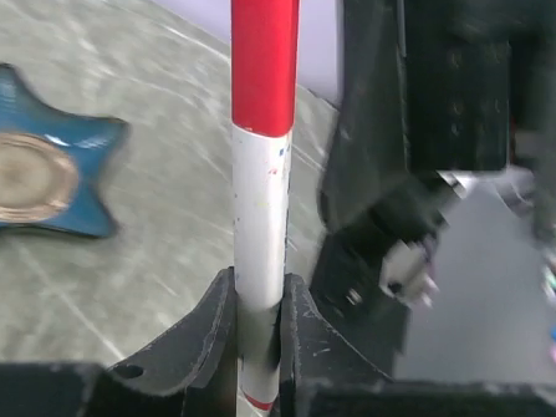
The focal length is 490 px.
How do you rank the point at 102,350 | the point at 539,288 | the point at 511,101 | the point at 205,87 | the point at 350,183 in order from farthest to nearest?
the point at 539,288 > the point at 205,87 > the point at 102,350 > the point at 511,101 > the point at 350,183

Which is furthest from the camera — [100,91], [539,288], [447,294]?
[539,288]

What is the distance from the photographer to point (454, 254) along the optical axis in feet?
2.183

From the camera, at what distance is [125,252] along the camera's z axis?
467mm

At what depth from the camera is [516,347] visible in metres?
0.611

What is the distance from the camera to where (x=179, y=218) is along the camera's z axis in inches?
20.29

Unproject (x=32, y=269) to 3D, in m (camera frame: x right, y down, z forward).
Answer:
(-0.212, 0.053, 0.421)

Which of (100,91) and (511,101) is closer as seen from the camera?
(511,101)

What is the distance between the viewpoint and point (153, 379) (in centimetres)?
7.2

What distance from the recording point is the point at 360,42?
16.5cm

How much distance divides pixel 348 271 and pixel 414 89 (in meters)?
0.391

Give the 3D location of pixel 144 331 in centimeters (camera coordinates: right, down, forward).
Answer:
(-11.8, 11.0, 43.0)

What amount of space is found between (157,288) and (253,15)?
16.00 inches

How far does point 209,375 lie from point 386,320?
0.495 metres

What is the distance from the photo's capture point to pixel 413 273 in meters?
0.597

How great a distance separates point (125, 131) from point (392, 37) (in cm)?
38.6

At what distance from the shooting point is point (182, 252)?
1.619 feet

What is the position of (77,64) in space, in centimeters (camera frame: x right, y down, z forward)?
(-23.6, -17.0, 58.2)

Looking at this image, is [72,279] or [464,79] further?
[72,279]

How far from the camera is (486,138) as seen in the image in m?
0.180

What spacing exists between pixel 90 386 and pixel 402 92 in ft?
0.539

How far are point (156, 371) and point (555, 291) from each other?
0.766m

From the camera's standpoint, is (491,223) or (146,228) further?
(491,223)
